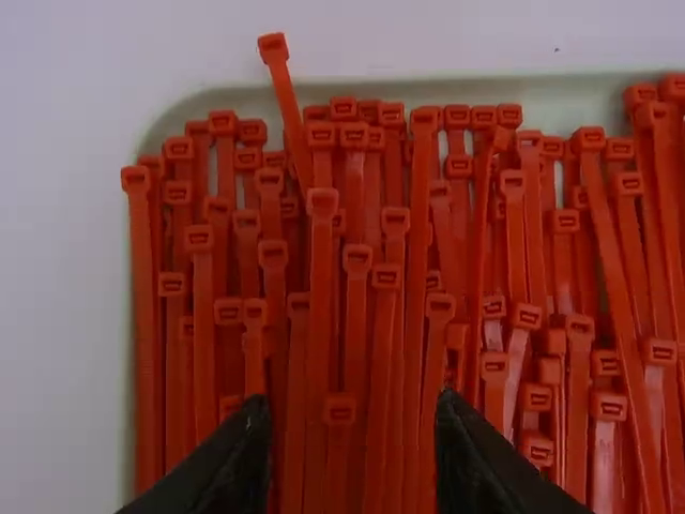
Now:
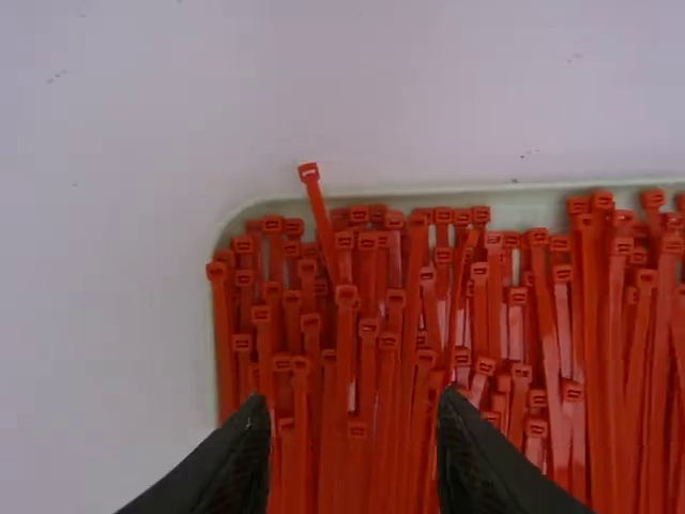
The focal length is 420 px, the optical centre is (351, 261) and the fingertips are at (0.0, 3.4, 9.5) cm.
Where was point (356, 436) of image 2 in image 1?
[339, 421]
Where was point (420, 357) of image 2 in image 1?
[432, 304]
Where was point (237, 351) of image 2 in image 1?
[164, 297]
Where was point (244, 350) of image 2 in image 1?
[175, 295]
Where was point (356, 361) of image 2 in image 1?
[339, 307]
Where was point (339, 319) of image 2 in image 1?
[313, 237]
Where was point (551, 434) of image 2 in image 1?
[632, 415]
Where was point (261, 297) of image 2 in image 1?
[201, 217]
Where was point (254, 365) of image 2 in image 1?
[187, 316]
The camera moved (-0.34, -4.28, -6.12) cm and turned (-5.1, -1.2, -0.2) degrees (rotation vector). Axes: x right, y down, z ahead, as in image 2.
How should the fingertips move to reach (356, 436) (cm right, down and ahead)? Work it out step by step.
Match in image 1: (339, 421)
Lens distortion: small
With the camera's turn undone = (339, 421) rotated by (5.1, 1.2, 0.2) degrees = (348, 379)
Shift in y = 379 - 436 = -57 px
Pixels from centre = 379 - 261 = 118 px
Depth = (focal length · move down - pixels from centre · move ahead) / shift = (420 · (-4.28) - 118 · (-6.12)) / (-57) = (-1797.6 - (-722.16)) / (-57) = -1075.44 / (-57) = 18.9 cm
Right of the camera = (x - centre x) · depth / focal length = (356 - 351) · 18.9 / 420 = 0.2 cm
Down from the camera = (y - centre y) · depth / focal length = (436 - 261) · 18.9 / 420 = 7.9 cm
Offset = (right, down, depth) - fingertips = (0.2, 7.9, 18.9) - (0.0, 3.4, 9.5) = (0.2, 4.5, 9.4) cm
If I closed now, would that point be between the fingertips? no
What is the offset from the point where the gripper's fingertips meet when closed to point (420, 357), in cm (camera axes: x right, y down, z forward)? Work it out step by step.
Match in image 1: (432, 304)
Lens distortion: small
With the camera's turn undone = (432, 304) rotated by (5.1, 1.2, 0.2) degrees = (441, 267)
Shift in y = 267 - 357 = -90 px
Pixels from centre = 267 - 261 = 6 px
Depth = (focal length · move down - pixels from centre · move ahead) / shift = (420 · (-4.28) - 6 · (-6.12)) / (-90) = (-1797.6 - (-36.72)) / (-90) = -1760.88 / (-90) = 19.6 cm
Right of the camera = (x - centre x) · depth / focal length = (420 - 351) · 19.6 / 420 = 3.2 cm
Down from the camera = (y - centre y) · depth / focal length = (357 - 261) · 19.6 / 420 = 4.5 cm
Offset = (right, down, depth) - fingertips = (3.2, 4.5, 19.6) - (0.0, 3.4, 9.5) = (3.2, 1.1, 10.1) cm
If I closed now, would that point be between the fingertips? no
